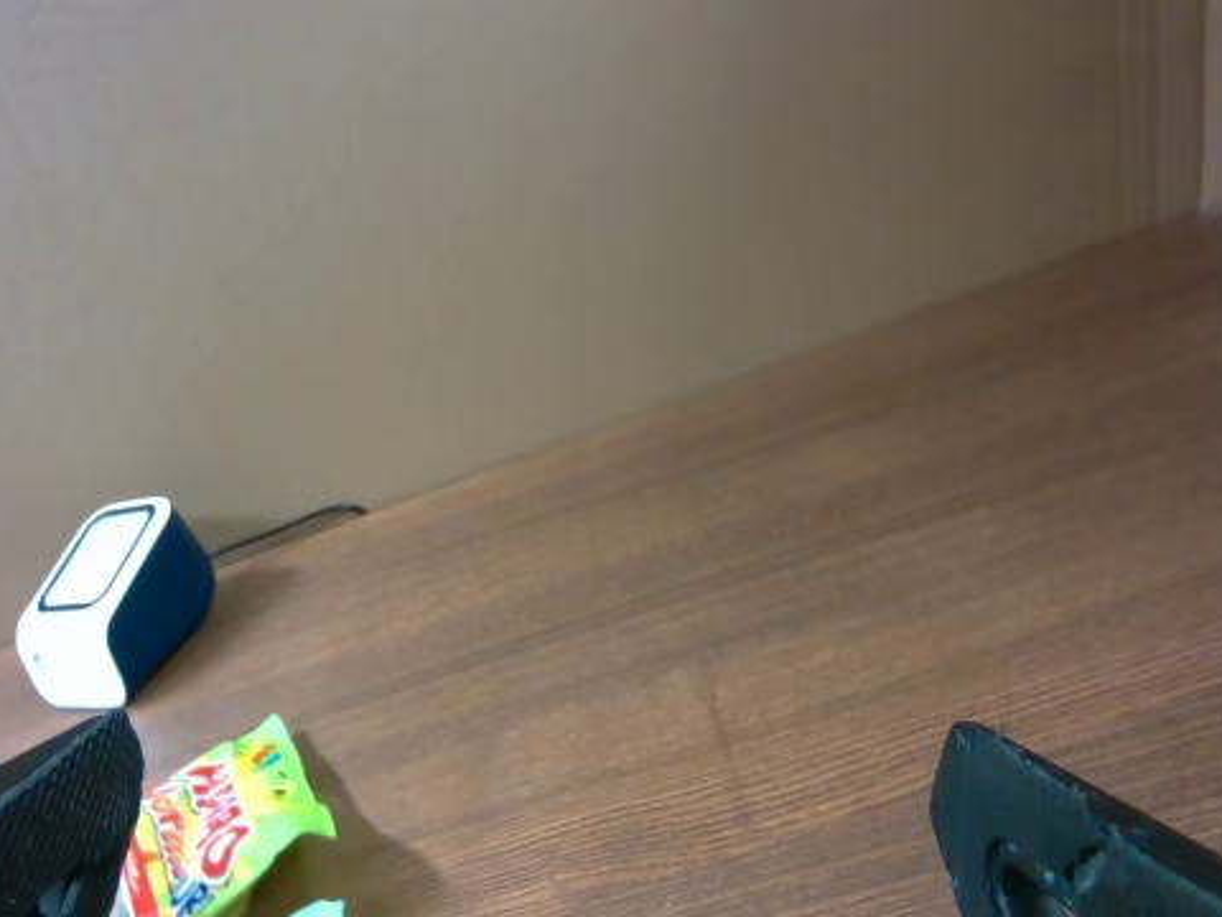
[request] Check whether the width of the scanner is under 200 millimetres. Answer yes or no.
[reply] yes
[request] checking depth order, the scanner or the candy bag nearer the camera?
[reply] candy bag
